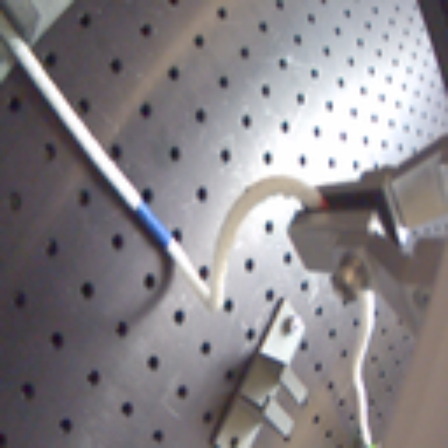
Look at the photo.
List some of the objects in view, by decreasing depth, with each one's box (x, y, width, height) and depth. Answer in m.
- silver metal bracket: [214, 301, 94, 147]; 0.218 m
- white rod: [168, 238, 46, 70]; 0.198 m
- white rod: [0, 14, 140, 196]; 0.142 m

